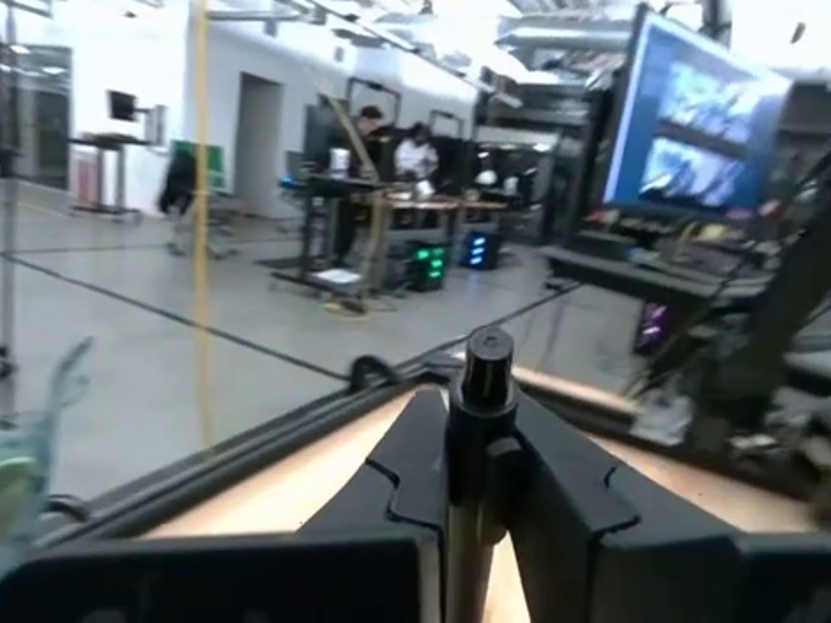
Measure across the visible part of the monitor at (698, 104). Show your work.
Actual span ≈ 39.6 cm
Edges: (671, 214), (714, 43)
Apparent span = sqrt((714 - 671)^2 + (214 - 43)^2) = 176 px
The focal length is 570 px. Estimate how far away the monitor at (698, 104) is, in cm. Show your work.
Distance from the camera = focal length * actual span / apparent span = 570 * 39.6 / 176 = 128.2 cm
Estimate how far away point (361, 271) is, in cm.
464.6
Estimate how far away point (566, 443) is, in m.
0.081
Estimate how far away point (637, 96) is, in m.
1.209
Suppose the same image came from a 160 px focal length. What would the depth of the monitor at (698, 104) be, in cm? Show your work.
Distance from the camera = focal length * actual span / apparent span = 160 * 39.6 / 176 = 36.0 cm
